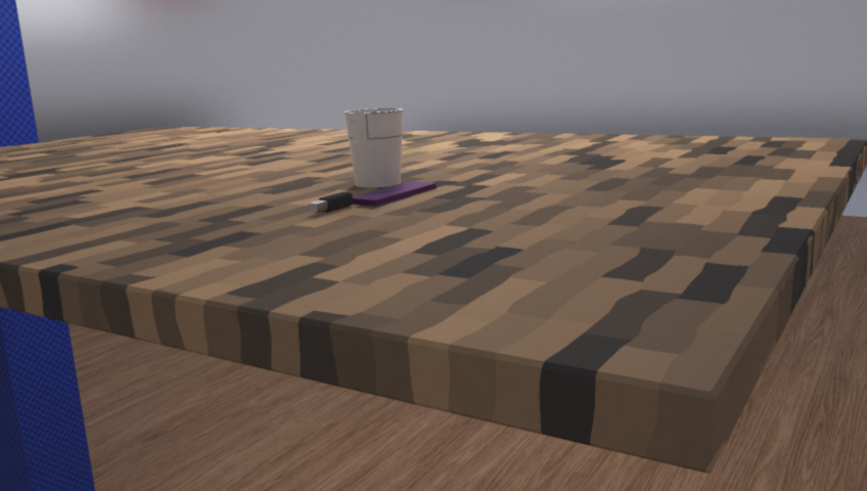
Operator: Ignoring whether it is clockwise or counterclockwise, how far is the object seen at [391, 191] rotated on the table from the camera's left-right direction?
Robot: roughly 56°
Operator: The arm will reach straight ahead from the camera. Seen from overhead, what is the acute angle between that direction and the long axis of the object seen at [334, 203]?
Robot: roughly 33°
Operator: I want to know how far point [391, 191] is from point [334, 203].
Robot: roughly 0.06 metres
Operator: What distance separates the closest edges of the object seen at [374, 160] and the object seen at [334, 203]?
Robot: roughly 0.08 metres
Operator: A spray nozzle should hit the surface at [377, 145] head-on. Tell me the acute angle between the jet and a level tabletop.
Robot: roughly 5°
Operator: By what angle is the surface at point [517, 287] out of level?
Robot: roughly 0°
